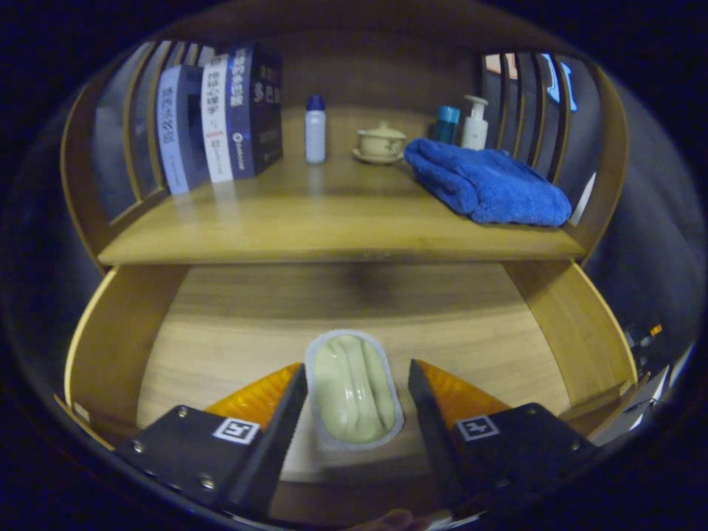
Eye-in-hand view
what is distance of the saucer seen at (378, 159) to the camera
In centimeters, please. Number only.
33.9
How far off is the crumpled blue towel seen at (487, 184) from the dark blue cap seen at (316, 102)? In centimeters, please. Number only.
27.8
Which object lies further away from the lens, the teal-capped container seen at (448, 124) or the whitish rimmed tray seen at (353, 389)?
teal-capped container
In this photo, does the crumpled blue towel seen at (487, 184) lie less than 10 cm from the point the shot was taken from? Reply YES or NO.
NO.
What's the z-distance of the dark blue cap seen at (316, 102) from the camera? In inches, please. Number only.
10.9
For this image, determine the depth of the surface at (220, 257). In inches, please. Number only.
6.2
